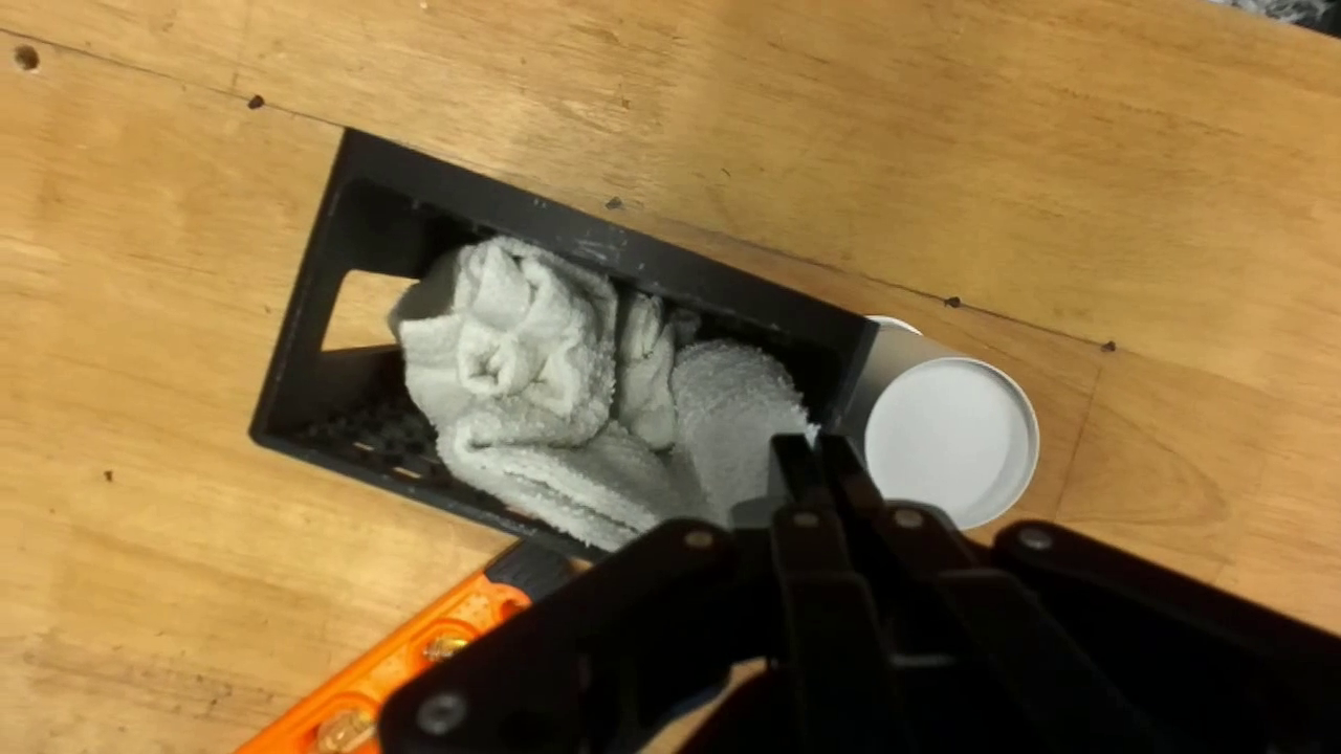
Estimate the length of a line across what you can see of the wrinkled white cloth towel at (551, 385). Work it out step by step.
Physical size ≈ 9.6 cm
Endpoints: (394, 307), (667, 444)
Apparent size = sqrt((667 - 394)^2 + (444 - 307)^2) = 305 px
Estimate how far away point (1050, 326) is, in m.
0.319
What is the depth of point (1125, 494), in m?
0.325
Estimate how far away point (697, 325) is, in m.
0.248
